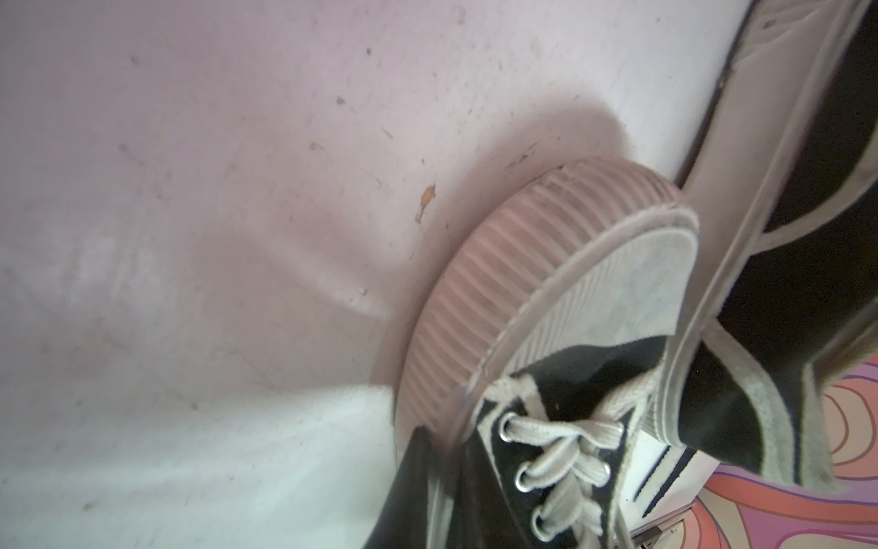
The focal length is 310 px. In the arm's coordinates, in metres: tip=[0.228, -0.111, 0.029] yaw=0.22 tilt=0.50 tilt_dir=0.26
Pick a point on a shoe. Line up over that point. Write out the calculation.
Shoe: pixel (532, 372)
Going straight down, the gripper lands at: (439, 444)
Error right in the image ~ 0.024 m
Error up in the image ~ 0.024 m
Image right, in the arm's axes = (cos(yaw), sin(yaw)) = (cos(0.22), sin(0.22)) = (0.976, 0.218)
Image up, in the arm's axes = (-sin(yaw), cos(yaw)) = (-0.218, 0.976)
Move = error right * image right + error up * image up = 0.024 * (0.976, 0.218) + 0.024 * (-0.218, 0.976) = (0.018, 0.029) m
Goal = tip + move = (0.228, -0.111) + (0.018, 0.029) = (0.246, -0.082) m
Length of the move = sqrt(0.018**2 + 0.029**2) = 0.034 m
Already lined up (within 0.02 m)? 0.034 >= 0.02, so no
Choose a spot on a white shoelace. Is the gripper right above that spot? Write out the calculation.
White shoelace: pixel (568, 467)
Going straight down, the gripper lands at: (439, 444)
Error right in the image ~ 0.040 m
Error up in the image ~ -0.016 m
Image right, in the arm's axes = (cos(yaw), sin(yaw)) = (cos(0.22), sin(0.22)) = (0.976, 0.218)
Image up, in the arm's axes = (-sin(yaw), cos(yaw)) = (-0.218, 0.976)
Move = error right * image right + error up * image up = 0.040 * (0.976, 0.218) + (-0.016) * (-0.218, 0.976) = (0.043, -0.007) m
Goal = tip + move = (0.228, -0.111) + (0.043, -0.007) = (0.271, -0.118) m
Length of the move = sqrt(0.043**2 + (-0.007)**2) = 0.044 m
Lined up (within 0.02 m)? 0.044 >= 0.02, so no
